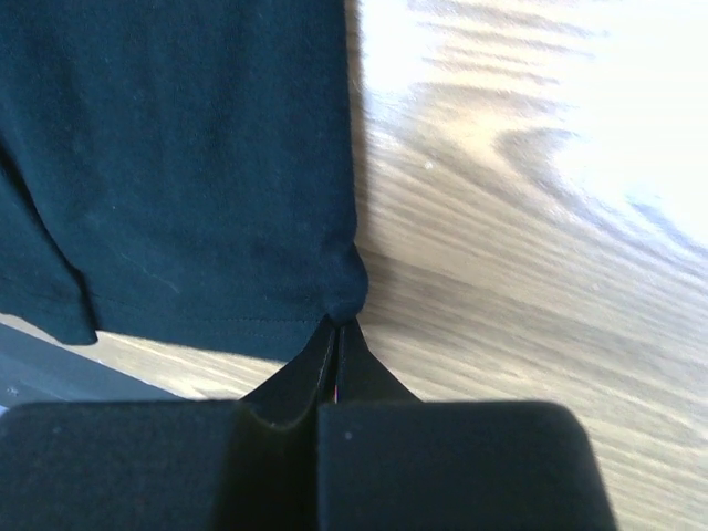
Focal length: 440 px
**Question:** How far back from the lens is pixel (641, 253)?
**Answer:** 106 mm.

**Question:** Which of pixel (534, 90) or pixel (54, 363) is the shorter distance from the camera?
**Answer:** Pixel (534, 90).

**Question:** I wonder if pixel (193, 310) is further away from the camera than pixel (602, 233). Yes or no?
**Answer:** Yes.

